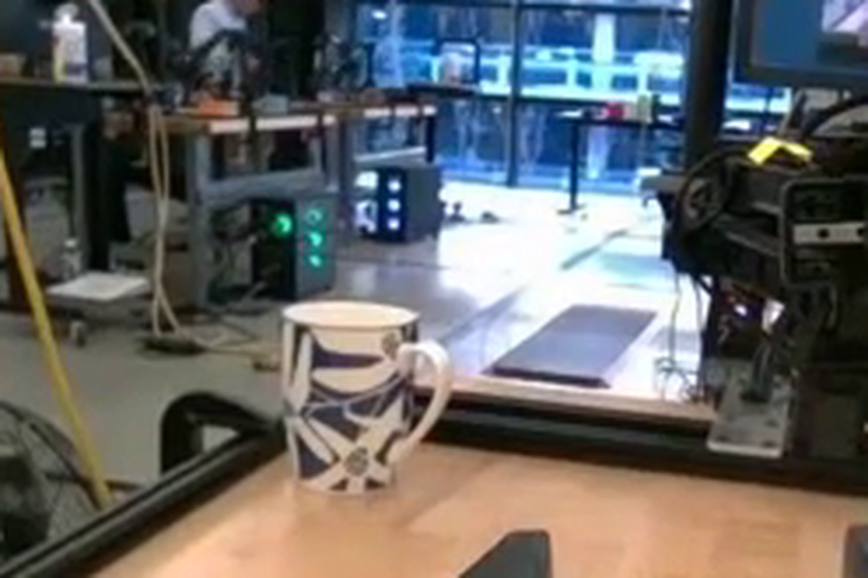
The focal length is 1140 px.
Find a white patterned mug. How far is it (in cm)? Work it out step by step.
Location: (355, 352)
Edges: (365, 303), (365, 488)
Size in the image = 488 - 303 = 185 px
Real size ≈ 11.2 cm
Depth = focal length * real size / size in the image = 1140 * 11.2 / 185 = 69.0 cm
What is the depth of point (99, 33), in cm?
400.4
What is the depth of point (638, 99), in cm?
527.0
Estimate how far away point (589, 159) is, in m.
5.312
